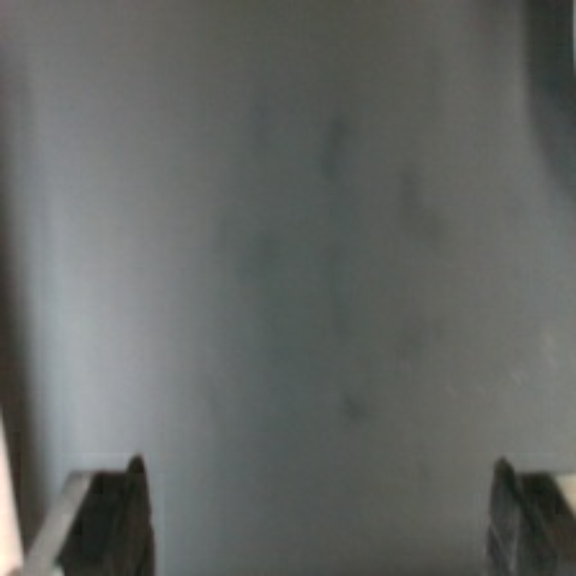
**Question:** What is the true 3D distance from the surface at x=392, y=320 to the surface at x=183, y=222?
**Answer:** Roughly 90 mm.

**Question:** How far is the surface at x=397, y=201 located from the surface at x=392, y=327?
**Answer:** Roughly 31 mm.

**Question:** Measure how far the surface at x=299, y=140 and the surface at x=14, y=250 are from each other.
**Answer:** Roughly 121 mm.

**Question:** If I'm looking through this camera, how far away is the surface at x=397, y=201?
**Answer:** Roughly 164 mm.

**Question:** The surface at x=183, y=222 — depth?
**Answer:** Roughly 166 mm.

